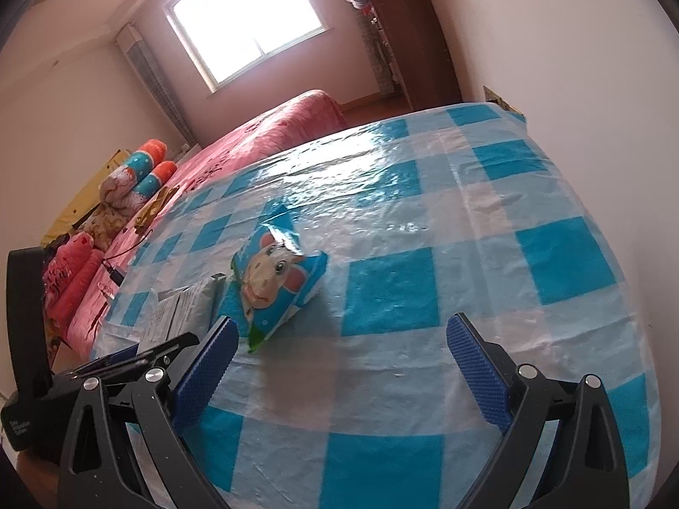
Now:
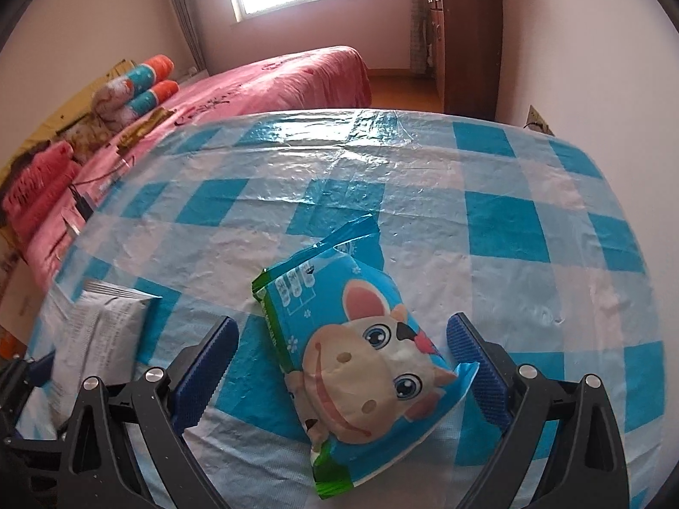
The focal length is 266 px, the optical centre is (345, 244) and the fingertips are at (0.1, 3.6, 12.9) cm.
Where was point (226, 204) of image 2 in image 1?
[220, 231]
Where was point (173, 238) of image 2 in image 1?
[189, 261]
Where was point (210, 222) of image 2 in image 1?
[210, 244]
